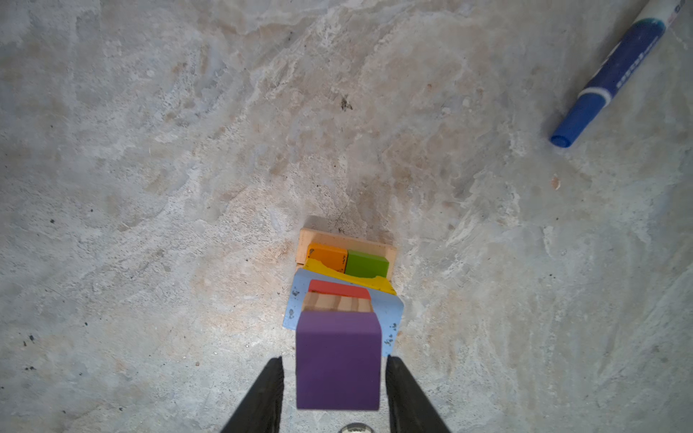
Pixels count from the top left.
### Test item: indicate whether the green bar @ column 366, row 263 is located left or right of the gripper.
right

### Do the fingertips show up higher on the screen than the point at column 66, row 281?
no

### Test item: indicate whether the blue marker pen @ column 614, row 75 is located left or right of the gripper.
right

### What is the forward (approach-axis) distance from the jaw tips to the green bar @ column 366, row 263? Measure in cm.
about 8.1 centimeters

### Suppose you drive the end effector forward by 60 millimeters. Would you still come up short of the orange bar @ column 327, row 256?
yes

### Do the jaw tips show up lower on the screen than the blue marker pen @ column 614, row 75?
yes

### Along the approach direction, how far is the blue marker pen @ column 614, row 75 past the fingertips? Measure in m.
about 0.132 meters

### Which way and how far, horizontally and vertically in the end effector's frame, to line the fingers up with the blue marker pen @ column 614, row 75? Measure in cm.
right: 19.5 centimeters, up: 10.3 centimeters

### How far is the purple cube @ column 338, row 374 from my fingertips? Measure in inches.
about 0.4 inches

